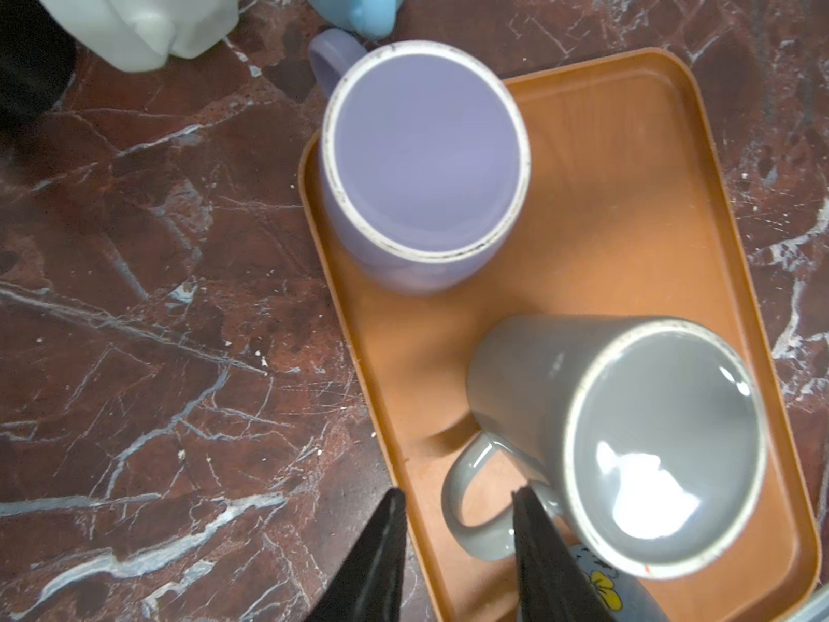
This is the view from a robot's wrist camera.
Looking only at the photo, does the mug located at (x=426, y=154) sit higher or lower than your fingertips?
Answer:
higher
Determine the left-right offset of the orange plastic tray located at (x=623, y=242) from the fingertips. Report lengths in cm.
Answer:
11.4 right
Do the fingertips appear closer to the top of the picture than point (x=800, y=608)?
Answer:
yes
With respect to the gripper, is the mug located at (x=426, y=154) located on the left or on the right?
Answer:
left
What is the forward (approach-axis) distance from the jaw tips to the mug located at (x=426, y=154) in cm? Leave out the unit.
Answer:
7.4
